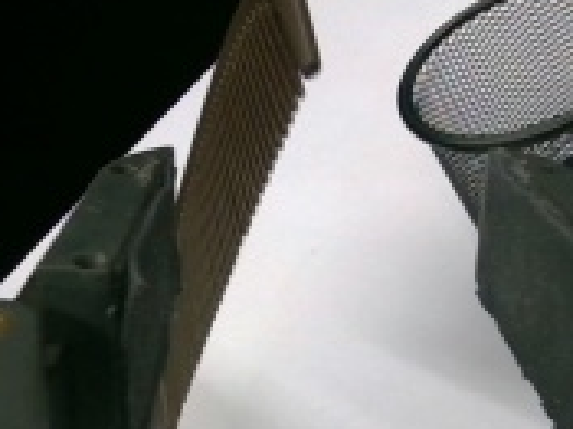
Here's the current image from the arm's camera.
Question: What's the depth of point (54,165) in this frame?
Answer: 127.2 centimeters.

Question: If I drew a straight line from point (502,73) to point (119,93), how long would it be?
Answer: 113.9 centimeters.

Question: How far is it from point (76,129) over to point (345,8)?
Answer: 85.0 centimeters.

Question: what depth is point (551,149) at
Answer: 21.8 centimeters.

